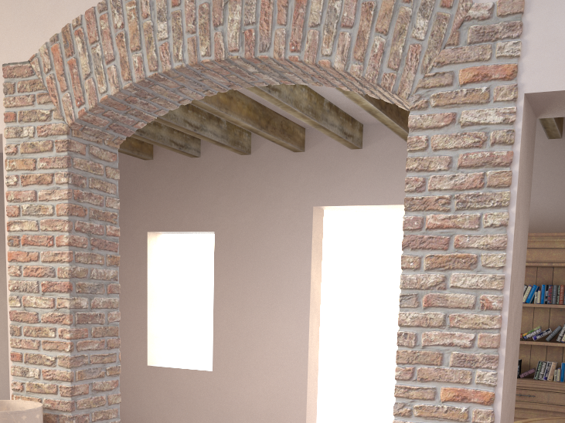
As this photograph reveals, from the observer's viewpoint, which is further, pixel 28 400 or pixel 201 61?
pixel 28 400

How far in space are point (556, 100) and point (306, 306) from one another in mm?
3728

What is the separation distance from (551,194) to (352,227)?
4.04 metres

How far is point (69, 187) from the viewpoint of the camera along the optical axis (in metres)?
3.78

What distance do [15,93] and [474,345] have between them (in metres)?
2.70

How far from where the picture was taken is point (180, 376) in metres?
6.81

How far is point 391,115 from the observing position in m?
5.23

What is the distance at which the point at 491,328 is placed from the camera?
2718 mm

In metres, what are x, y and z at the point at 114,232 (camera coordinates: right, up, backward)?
(-0.93, -0.13, -4.05)

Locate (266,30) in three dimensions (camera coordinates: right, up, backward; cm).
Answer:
(-6, 75, -333)

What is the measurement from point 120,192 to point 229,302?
5.38 feet

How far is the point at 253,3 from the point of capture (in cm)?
338

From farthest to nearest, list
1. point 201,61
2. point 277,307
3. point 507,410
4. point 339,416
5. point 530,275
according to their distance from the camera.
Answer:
point 339,416, point 277,307, point 530,275, point 201,61, point 507,410

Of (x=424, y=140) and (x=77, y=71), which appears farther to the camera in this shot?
(x=77, y=71)

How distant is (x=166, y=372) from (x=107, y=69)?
3880 millimetres

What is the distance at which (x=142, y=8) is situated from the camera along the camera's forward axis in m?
3.65

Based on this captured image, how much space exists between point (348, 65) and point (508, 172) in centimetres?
82

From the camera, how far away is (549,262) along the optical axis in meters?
5.15

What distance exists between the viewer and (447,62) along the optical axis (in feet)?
9.67

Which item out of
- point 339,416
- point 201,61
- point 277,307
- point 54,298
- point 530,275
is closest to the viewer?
point 201,61

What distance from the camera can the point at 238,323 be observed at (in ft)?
21.6

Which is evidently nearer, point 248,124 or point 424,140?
point 424,140

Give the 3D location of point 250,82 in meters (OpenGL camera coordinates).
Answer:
(-0.15, 0.61, -3.76)
